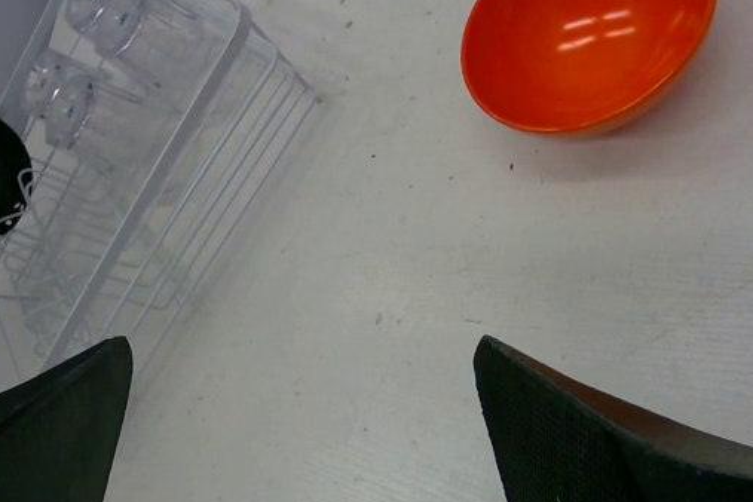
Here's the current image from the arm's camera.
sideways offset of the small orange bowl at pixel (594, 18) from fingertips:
Right: 14.8 centimeters.
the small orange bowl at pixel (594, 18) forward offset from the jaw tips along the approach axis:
19.9 centimeters.
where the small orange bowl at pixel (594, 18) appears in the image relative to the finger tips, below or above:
Above.
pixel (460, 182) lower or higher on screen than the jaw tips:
Higher.
